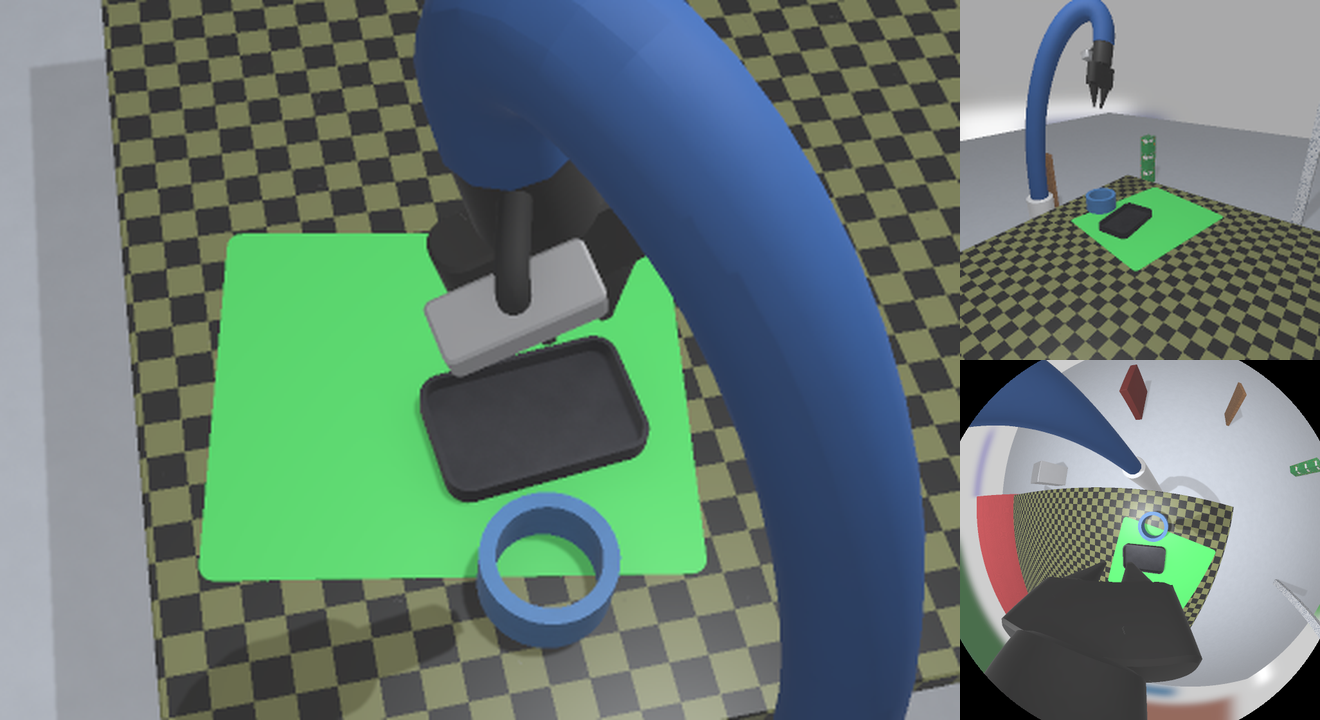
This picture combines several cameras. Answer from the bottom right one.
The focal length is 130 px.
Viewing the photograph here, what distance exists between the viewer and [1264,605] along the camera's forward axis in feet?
3.111

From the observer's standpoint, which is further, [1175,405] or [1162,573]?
[1175,405]

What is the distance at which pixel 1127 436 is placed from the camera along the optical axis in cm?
99.7

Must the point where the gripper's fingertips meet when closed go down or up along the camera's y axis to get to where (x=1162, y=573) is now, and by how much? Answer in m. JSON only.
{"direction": "down", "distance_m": 0.106}

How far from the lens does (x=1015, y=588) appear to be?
2.662ft

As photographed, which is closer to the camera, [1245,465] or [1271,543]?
[1245,465]

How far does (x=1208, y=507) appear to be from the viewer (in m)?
0.392

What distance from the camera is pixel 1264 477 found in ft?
2.378

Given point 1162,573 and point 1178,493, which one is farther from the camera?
point 1178,493

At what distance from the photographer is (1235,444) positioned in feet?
2.426

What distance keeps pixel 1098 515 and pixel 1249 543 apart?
1.309 meters

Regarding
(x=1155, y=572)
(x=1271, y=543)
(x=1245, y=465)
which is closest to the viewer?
(x=1155, y=572)

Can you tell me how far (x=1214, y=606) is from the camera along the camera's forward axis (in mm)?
1144

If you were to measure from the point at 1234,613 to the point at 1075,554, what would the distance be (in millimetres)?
1777

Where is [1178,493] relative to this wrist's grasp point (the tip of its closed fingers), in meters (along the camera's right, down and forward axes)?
(0.363, -0.430, 0.874)

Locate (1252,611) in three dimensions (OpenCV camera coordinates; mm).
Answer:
(1465, 936, 1017)

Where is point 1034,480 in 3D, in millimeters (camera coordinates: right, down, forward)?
(-1101, -623, 915)

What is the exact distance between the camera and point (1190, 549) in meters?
0.441

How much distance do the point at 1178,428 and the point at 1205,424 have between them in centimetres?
29.2

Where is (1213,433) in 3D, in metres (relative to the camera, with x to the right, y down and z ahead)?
(0.707, -1.021, 0.777)

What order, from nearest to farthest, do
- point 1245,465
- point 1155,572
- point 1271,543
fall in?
point 1155,572
point 1245,465
point 1271,543

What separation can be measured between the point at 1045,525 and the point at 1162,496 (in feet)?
2.215

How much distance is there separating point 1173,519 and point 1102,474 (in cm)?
106.6

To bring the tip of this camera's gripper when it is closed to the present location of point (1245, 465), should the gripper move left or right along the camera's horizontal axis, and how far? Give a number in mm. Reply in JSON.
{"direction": "right", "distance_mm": 1023}

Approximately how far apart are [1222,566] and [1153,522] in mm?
1008

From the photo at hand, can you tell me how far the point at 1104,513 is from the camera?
0.498 metres

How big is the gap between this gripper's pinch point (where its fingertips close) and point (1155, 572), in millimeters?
355
